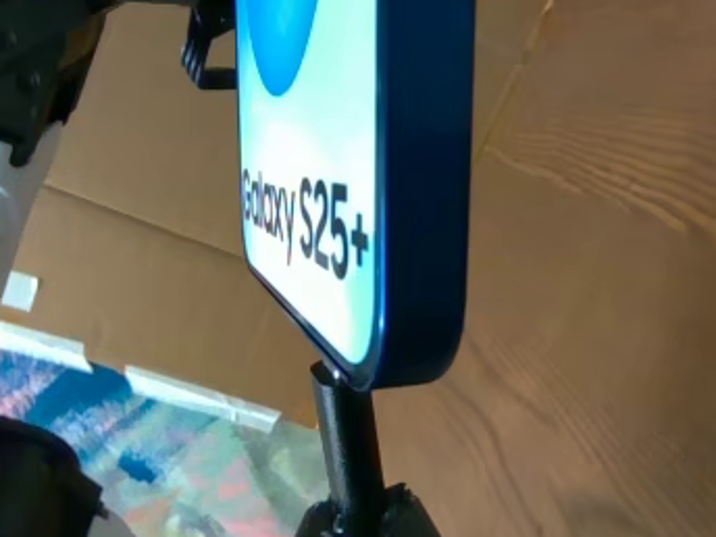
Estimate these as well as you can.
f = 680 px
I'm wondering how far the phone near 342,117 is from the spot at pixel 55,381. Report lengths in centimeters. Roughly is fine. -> 98 cm.
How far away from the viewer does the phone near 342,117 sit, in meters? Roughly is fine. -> 0.06 m.
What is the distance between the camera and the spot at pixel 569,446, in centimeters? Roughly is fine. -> 53 cm.
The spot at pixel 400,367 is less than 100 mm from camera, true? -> Yes.
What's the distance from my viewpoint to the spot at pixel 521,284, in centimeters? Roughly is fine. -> 69 cm.
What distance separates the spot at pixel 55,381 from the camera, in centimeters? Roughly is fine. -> 93 cm.
